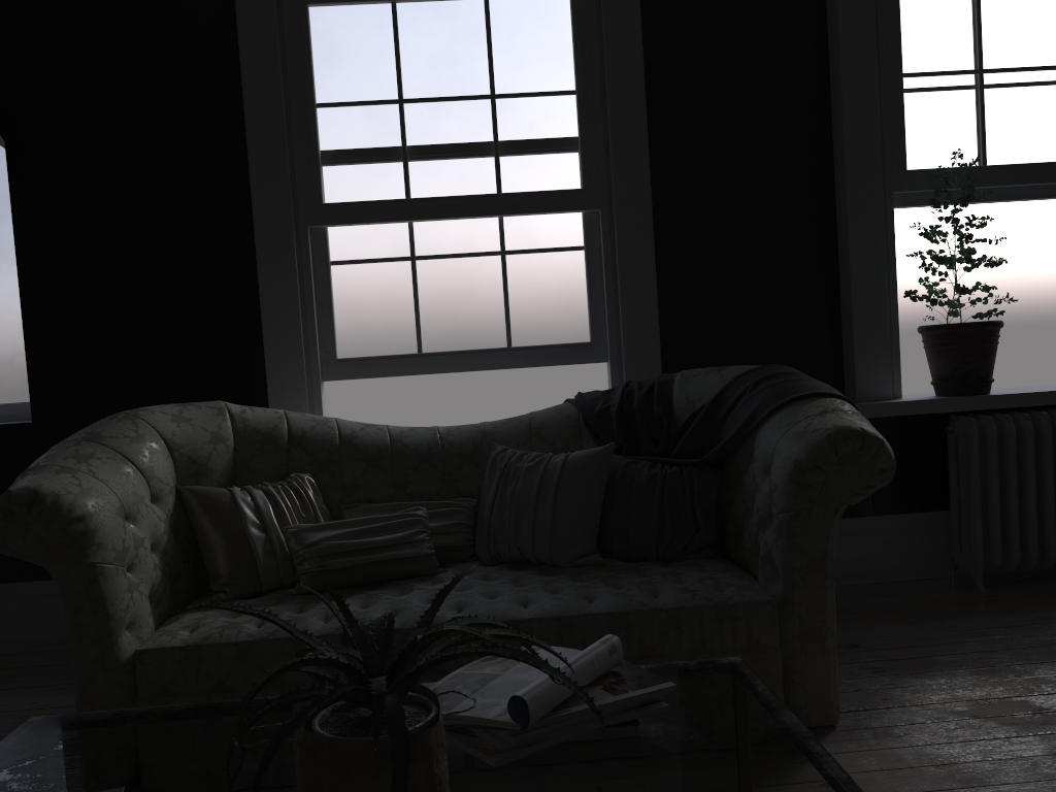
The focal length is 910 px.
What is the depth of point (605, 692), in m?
1.58
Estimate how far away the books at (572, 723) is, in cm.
160.2
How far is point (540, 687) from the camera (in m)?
1.52
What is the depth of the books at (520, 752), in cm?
159.1
